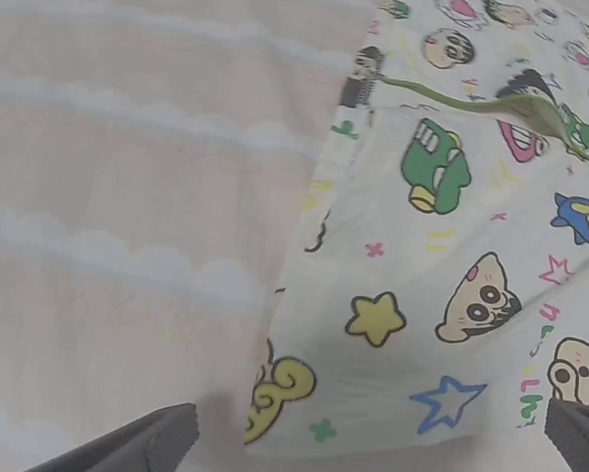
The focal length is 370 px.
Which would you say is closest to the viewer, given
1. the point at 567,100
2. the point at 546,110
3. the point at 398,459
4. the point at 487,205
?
the point at 398,459

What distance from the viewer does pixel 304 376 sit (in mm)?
139

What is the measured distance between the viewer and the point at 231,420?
0.131 meters

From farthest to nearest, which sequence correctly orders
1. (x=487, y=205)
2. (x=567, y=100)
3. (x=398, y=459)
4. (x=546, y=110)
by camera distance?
(x=567, y=100) > (x=546, y=110) > (x=487, y=205) > (x=398, y=459)

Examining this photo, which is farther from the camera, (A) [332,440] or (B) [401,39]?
(B) [401,39]

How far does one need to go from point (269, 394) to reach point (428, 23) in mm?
273

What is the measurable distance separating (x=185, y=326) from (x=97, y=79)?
148mm

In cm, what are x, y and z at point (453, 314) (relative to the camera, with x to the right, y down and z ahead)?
(6.9, 3.5, 15.1)

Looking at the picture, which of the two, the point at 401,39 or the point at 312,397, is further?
the point at 401,39

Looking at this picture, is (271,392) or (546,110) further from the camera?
(546,110)

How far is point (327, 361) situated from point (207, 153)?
4.35 inches

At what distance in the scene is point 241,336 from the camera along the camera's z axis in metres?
0.143

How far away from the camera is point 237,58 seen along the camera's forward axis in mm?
209

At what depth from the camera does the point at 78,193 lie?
16.2 centimetres

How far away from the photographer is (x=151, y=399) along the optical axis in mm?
131

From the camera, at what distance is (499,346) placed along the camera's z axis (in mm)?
146

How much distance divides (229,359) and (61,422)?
2.74 inches

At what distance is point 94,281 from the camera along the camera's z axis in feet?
0.480

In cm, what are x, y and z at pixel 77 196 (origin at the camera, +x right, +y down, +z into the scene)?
(-9.9, -1.7, 16.2)

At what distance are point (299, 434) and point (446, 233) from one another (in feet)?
0.352

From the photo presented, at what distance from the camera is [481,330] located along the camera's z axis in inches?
5.86

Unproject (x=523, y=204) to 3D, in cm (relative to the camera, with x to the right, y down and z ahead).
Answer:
(12.2, -1.7, 17.5)

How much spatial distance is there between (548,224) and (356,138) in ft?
0.379
